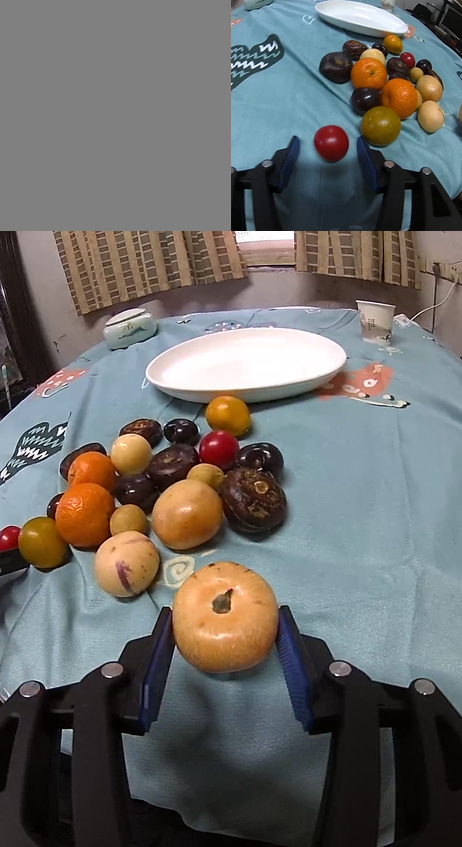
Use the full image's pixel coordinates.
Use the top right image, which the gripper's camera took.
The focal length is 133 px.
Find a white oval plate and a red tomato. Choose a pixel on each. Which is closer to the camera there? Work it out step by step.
White oval plate: pixel (360, 18), depth ≈ 31.8 cm
Red tomato: pixel (331, 143), depth ≈ 10.1 cm
Comparison: 10.1 < 31.8
Closer to the camera: red tomato
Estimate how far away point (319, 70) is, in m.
0.162
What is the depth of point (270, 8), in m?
0.363
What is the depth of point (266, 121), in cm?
13.1
